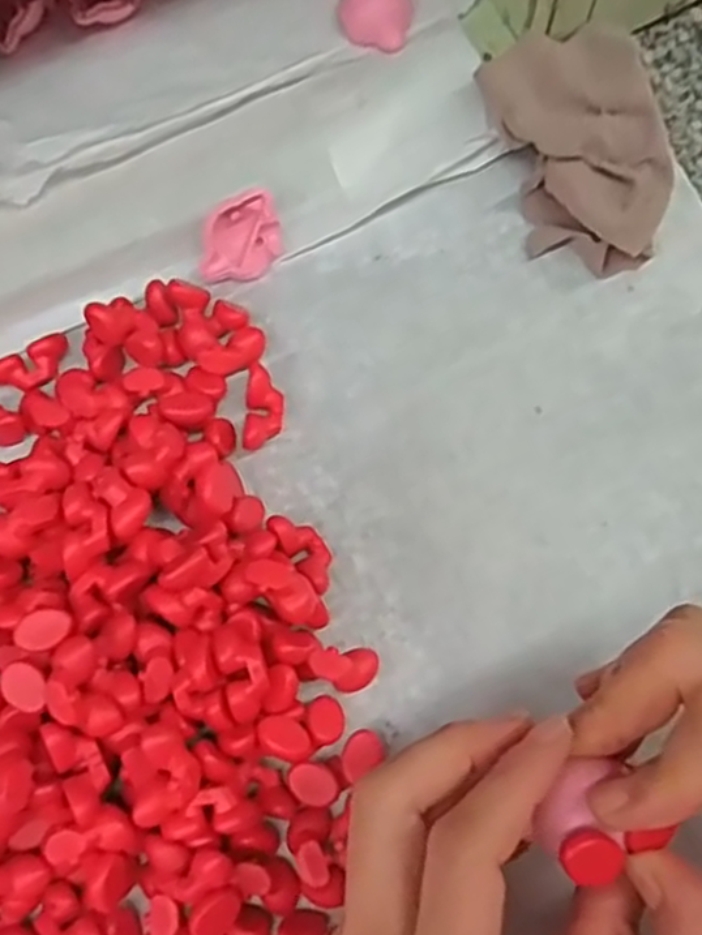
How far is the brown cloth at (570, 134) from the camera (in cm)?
33.0
